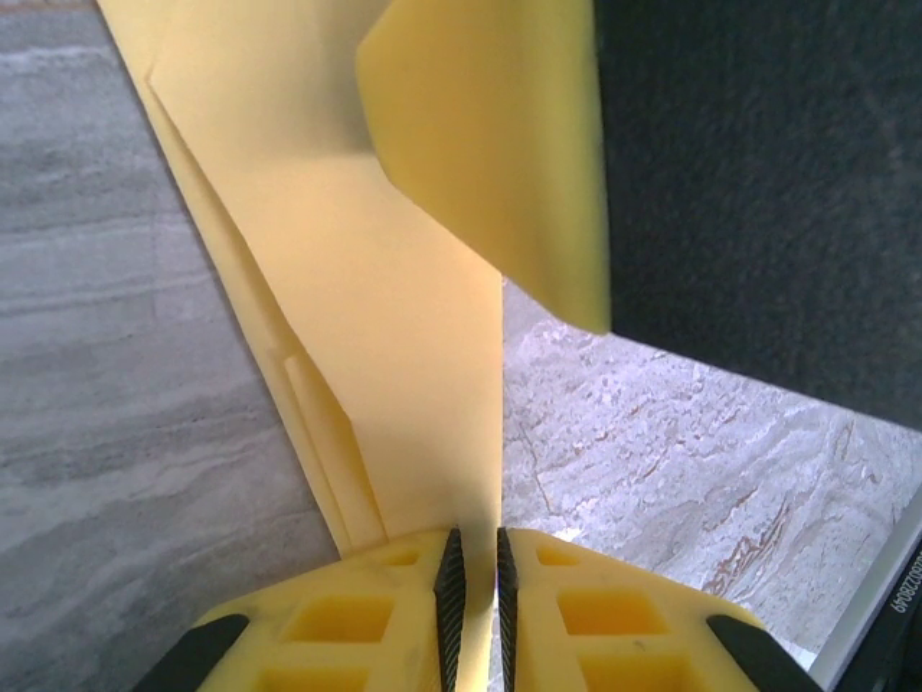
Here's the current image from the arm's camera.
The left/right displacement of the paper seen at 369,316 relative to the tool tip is 1.5 centimetres to the left.
